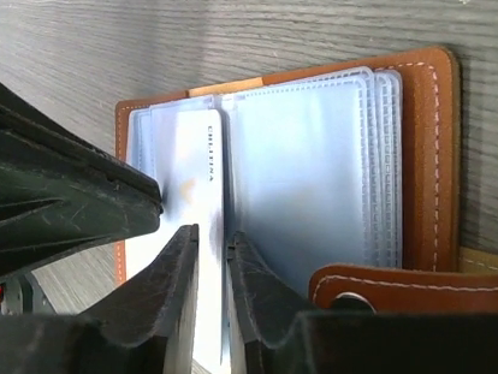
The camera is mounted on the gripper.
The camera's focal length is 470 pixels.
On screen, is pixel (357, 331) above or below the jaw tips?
Below
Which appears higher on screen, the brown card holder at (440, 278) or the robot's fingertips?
The robot's fingertips
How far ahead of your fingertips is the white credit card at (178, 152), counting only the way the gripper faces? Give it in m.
Approximately 0.038 m
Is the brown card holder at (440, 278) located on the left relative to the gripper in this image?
No
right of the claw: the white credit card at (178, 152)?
No
